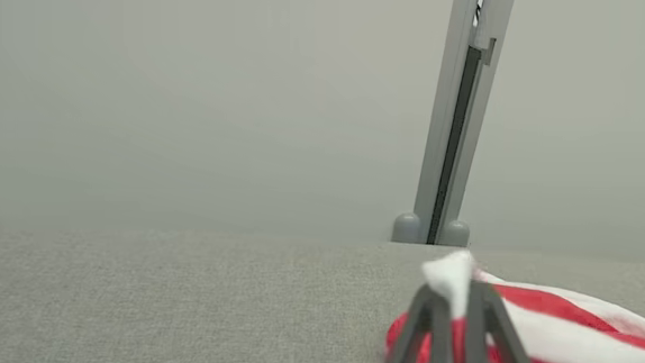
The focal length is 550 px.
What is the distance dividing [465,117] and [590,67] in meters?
0.181

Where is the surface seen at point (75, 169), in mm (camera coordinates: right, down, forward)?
(-297, -11, 786)

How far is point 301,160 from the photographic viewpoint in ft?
2.552

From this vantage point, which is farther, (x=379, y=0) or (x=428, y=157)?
(x=428, y=157)

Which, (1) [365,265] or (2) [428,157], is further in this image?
(2) [428,157]

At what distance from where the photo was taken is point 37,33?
2.356ft

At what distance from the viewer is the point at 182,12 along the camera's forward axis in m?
0.706

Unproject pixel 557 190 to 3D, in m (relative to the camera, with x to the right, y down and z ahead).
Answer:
(0.348, 0.008, 0.780)

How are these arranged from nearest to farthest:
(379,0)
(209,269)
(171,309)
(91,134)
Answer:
(171,309) → (209,269) → (379,0) → (91,134)

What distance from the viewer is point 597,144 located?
0.745 m

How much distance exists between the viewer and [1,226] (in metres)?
0.469

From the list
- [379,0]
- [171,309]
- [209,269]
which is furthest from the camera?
[379,0]

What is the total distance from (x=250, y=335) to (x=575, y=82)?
57.8 cm

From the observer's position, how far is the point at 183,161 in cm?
78.0

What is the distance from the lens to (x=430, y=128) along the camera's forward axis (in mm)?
759

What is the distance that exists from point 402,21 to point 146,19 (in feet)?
0.946

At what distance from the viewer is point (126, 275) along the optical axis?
405mm

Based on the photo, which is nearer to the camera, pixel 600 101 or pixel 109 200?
pixel 600 101

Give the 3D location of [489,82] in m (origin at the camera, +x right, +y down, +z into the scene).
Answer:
(0.218, -0.133, 0.721)

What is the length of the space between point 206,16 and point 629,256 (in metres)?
0.704

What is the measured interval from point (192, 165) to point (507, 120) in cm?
41.8

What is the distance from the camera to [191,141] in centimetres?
76.9

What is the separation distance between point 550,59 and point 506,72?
6.1cm
